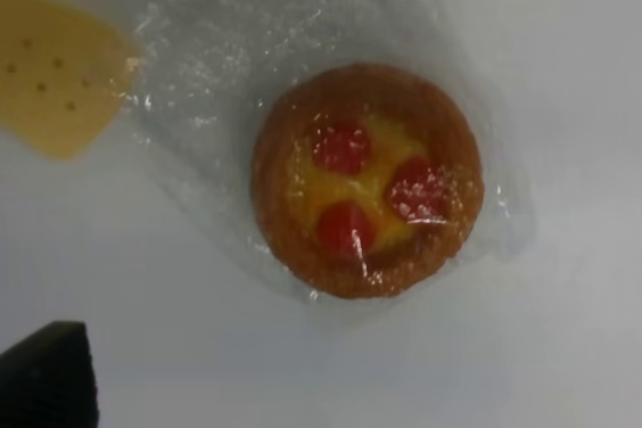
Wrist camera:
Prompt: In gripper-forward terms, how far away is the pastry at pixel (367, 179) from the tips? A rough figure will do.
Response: 10 cm from the fingertips.

